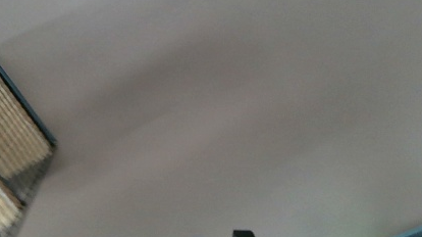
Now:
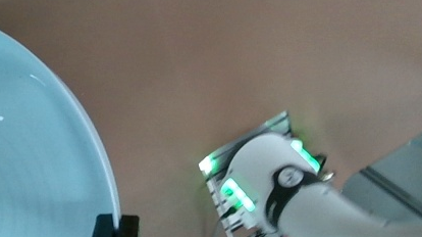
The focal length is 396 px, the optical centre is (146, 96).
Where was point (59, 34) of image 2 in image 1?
[189, 122]
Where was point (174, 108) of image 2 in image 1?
[318, 197]
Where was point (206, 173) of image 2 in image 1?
out of view
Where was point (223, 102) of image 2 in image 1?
[381, 191]
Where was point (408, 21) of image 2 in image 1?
out of view
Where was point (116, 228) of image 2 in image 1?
on the gripper
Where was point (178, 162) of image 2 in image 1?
out of view
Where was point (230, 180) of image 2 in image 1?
out of view
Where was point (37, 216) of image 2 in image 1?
out of view
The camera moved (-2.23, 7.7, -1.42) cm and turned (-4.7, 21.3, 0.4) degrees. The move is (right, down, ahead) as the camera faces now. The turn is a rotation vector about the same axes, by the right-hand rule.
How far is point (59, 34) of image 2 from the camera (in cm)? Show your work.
Match in image 1: (189, 122)
Lens distortion: small
Corrected for the turn = (189, 122) rotated by (4.7, -21.3, -0.4) degrees = (39, 90)
Shift in y = 90 - 34 = 56 px
Pixels from centre = 90 - 96 = -6 px
Depth = (focal length × move down - pixels from centre × move ahead) / shift = (396 × 7.7 - (-6) × (-1.42)) / 56 = (3049.2 - 8.52) / 56 = 3040.68 / 56 = 54.3 cm
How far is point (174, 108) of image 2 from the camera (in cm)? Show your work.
Match in image 1: (318, 197)
Lens distortion: small
Corrected for the turn = (318, 197) rotated by (4.7, -21.3, -0.4) degrees = (160, 155)
Shift in y = 155 - 108 = 47 px
Pixels from centre = 155 - 96 = 59 px
Depth = (focal length × move down - pixels from centre × move ahead) / shift = (396 × 7.7 - 59 × (-1.42)) / 47 = (3049.2 - (-83.78)) / 47 = 3132.98 / 47 = 66.7 cm
